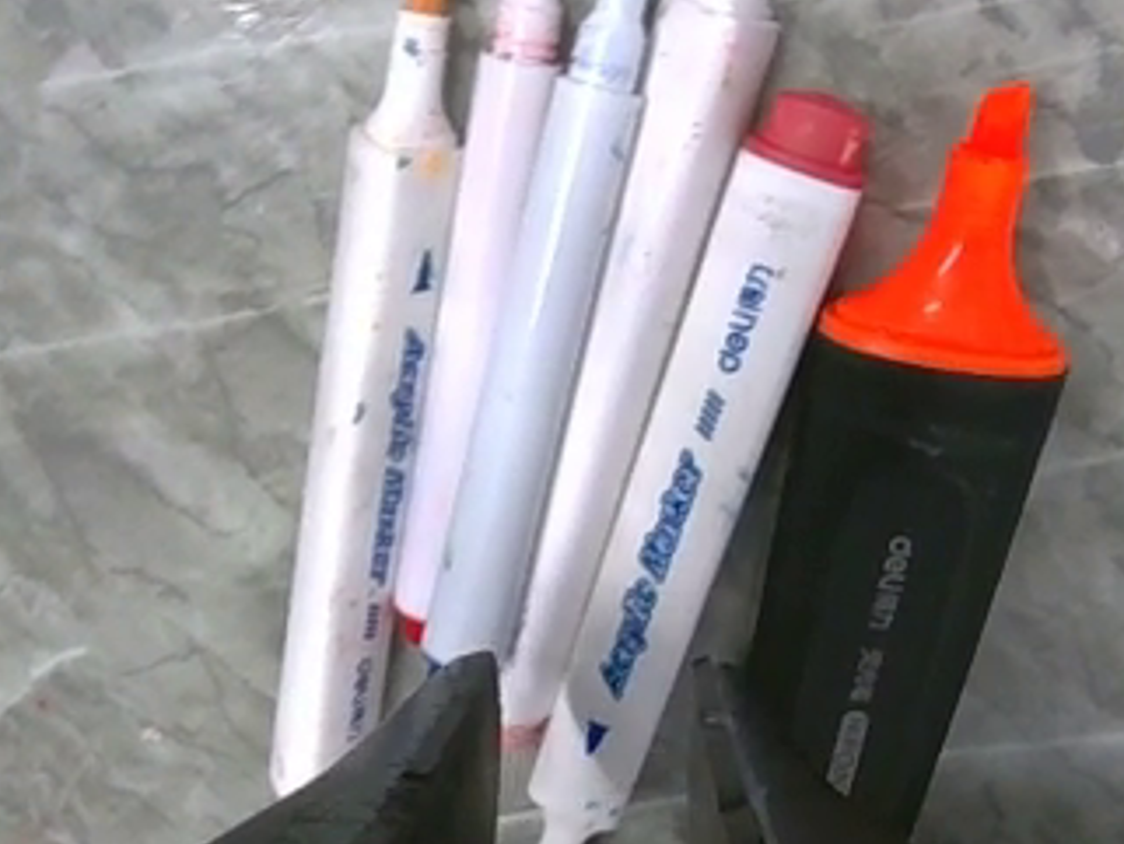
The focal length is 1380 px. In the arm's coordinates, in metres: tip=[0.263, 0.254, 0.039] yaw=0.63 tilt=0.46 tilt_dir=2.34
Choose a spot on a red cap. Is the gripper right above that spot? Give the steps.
Red cap: at (814, 134)
Spot straight below the gripper: (600, 626)
Offset right in the picture ≈ 0.023 m
Offset up in the picture ≈ 0.057 m
Picture right, in the arm's axes = (cos(yaw), sin(yaw)) = (cos(0.63), sin(0.63)) = (0.808, 0.589)
Picture up, in the arm's axes = (-sin(yaw), cos(yaw)) = (-0.589, 0.808)
Move = offset right × picture right + offset up × picture up = 0.023 × (0.808, 0.589) + 0.057 × (-0.589, 0.808) = (-0.015, 0.060) m
New position = tip + move = (0.263, 0.254) + (-0.015, 0.060) = (0.248, 0.314) m
Distance to move = √((-0.015)² + 0.060²) = 0.062 m
Lined up (within 0.02 m)? 0.062 ≥ 0.02, so no
